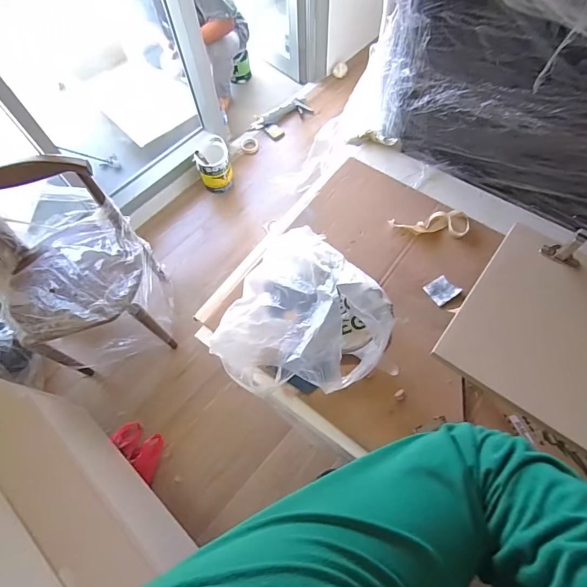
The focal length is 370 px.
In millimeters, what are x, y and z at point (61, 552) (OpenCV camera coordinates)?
(-579, 648, 932)

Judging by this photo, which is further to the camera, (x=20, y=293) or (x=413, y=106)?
(x=20, y=293)

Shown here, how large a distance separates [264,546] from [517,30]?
2.981ft

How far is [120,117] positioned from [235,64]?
0.753 meters

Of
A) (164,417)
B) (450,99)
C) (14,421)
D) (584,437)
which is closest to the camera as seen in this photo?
(584,437)

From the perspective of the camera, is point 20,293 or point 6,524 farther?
point 20,293

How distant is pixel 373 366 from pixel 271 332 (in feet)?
0.721

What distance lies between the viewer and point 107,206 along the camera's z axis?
51.84 inches

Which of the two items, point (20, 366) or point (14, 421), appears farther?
point (20, 366)

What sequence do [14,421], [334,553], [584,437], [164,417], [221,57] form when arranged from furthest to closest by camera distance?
[221,57]
[164,417]
[14,421]
[584,437]
[334,553]

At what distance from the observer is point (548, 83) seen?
2.340 ft

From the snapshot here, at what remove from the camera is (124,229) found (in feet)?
4.498

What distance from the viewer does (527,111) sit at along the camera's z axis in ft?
2.554

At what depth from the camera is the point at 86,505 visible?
101.6cm

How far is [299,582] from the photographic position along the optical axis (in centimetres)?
15.1

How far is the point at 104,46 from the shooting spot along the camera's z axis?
2209 millimetres

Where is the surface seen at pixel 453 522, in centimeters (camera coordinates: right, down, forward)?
(9.9, 14.1, 23.0)

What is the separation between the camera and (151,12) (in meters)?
1.664

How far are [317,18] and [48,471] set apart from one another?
2.381m

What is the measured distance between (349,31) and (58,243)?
6.205 feet

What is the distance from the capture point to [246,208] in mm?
2009

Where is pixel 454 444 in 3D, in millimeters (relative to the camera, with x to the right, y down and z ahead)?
(118, 111, 274)

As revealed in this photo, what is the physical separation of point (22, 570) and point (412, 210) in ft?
4.168
